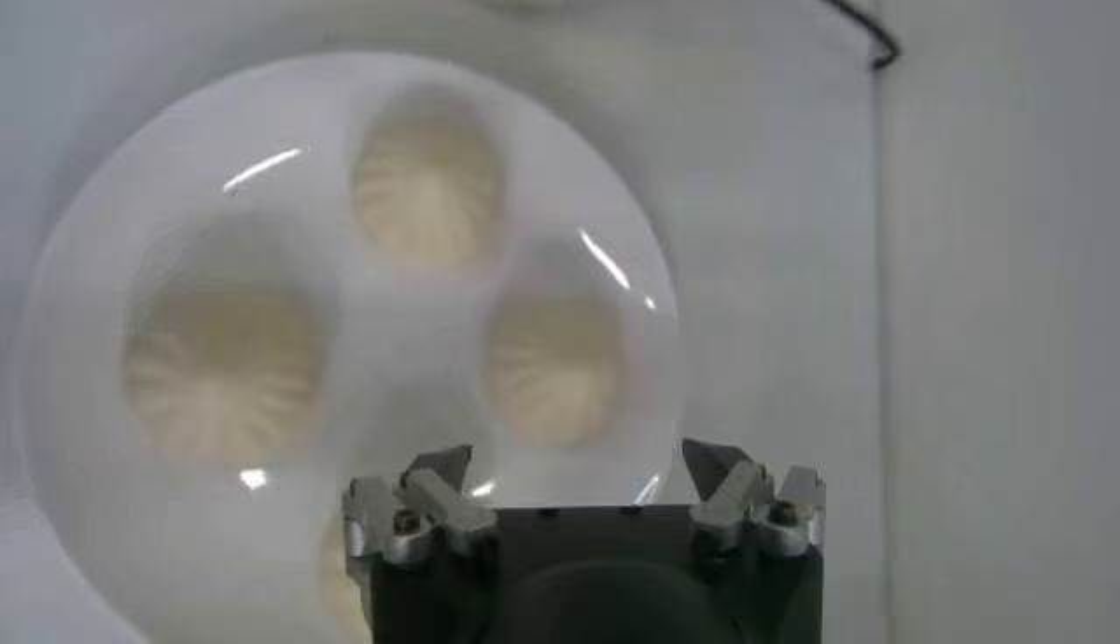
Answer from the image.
To fit around the baozi, the fingers should spread 8.1 centimetres.
The estimated distance from the baozi at x=552, y=363 to the plate at x=104, y=210 is 22.4 centimetres.
